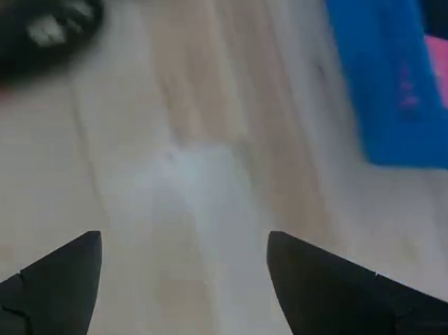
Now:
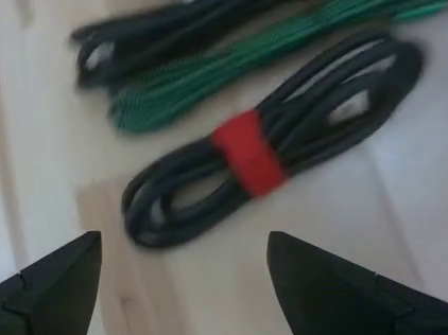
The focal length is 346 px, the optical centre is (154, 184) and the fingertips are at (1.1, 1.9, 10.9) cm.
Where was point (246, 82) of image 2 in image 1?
out of view
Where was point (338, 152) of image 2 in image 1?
[45, 68]
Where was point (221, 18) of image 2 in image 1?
out of view
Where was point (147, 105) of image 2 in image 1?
out of view
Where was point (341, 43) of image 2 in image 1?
out of view
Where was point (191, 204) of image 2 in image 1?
out of view
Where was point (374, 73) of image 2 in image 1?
[69, 10]
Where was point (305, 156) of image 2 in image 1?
[16, 69]
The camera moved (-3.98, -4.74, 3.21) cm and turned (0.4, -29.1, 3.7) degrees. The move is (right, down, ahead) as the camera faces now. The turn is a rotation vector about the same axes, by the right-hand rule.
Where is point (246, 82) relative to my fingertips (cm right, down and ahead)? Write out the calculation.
In image 1: out of view, so can't triangulate
Depth ~ 15.6 cm
Right of the camera = (x - centre x) * depth / focal length = (246 - 154) * 15.6 / 346 = 4.1 cm
Down from the camera = (y - centre y) * depth / focal length = (82 - 184) * 15.6 / 346 = -4.6 cm
Offset = (right, down, depth) - fingertips = (4.1, -4.6, 15.6) - (1.1, 1.9, 10.9) = (3.0, -6.5, 4.7) cm
Between the fingers? no
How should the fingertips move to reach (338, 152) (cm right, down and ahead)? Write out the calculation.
In image 1: (45, 68)
Lens distortion: small
Corrected for the turn = (45, 68) rotated by (-0.4, 29.1, -3.7) degrees = (218, 76)
Parallax in x = 218 - 338 = -120 px
Pixels from centre = 218 - 154 = 64 px
Depth = (focal length * move right - pixels from centre * move ahead) / parallax = (346 * (-3.98) - 64 * 3.21) / (-120) = (-1377.08 - 205.44) / (-120) = -1582.52 / (-120) = 13.2 cm
Right of the camera = (x - centre x) * depth / focal length = (338 - 154) * 13.2 / 346 = 7.0 cm
Down from the camera = (y - centre y) * depth / focal length = (152 - 184) * 13.2 / 346 = -1.2 cm
Offset = (right, down, depth) - fingertips = (7.0, -1.2, 13.2) - (1.1, 1.9, 10.9) = (5.9, -3.1, 2.3) cm
Between the fingers? no
